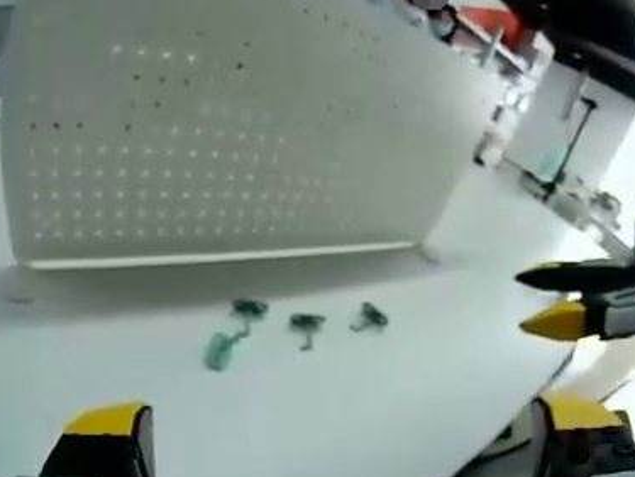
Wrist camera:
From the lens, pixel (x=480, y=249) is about 838 mm away.
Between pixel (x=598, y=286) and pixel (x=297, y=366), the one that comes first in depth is pixel (x=598, y=286).
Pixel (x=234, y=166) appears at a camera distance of 408 mm.
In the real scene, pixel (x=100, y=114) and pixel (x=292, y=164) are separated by 242 mm, point to point.
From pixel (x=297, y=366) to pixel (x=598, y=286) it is 316 mm.
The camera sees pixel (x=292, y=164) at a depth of 449 mm.
